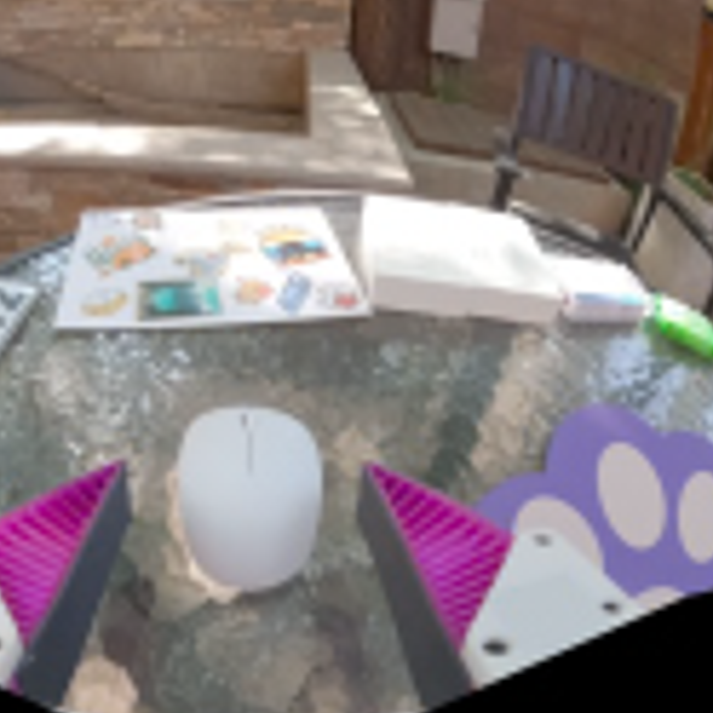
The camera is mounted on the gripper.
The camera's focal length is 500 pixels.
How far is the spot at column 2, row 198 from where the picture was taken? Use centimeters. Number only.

112

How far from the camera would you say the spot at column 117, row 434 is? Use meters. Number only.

0.24

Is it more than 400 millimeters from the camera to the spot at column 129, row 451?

No

